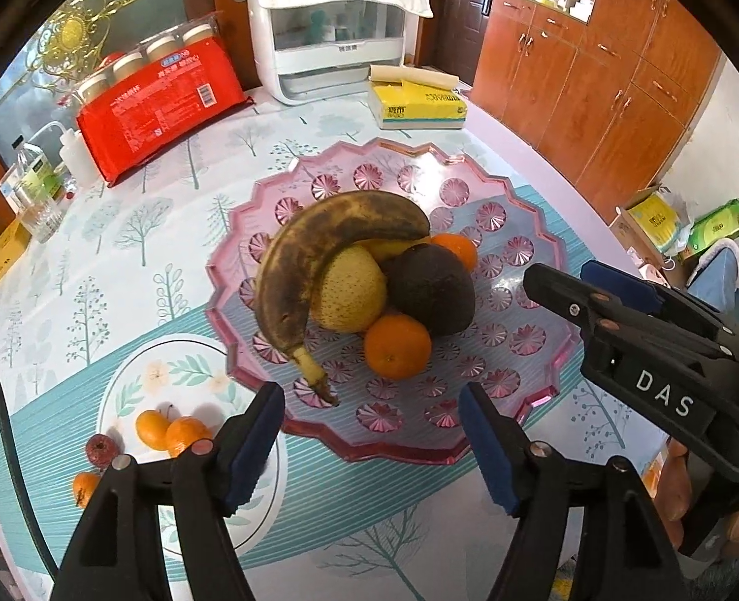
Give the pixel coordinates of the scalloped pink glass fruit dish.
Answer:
[542,321]

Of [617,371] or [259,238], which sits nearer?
[617,371]

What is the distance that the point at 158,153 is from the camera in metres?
0.383

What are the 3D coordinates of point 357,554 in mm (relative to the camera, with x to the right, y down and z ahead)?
(-9, 184, 163)

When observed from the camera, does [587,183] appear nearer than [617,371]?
No

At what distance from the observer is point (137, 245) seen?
28.7cm

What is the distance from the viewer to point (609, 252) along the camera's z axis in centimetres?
31.3

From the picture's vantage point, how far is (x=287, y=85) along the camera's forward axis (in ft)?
1.297

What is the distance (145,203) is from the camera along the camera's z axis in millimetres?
323

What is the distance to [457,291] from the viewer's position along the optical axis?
19.7 centimetres

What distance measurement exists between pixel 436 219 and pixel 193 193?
0.303 meters

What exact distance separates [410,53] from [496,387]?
3.512 m

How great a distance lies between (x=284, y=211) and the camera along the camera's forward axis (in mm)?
248

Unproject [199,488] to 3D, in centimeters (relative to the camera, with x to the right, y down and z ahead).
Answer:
(-3.9, 4.3, 5.2)

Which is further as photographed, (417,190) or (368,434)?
(417,190)

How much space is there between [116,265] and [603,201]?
1976 mm

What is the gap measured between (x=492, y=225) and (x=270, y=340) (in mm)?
216

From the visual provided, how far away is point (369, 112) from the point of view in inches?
16.88
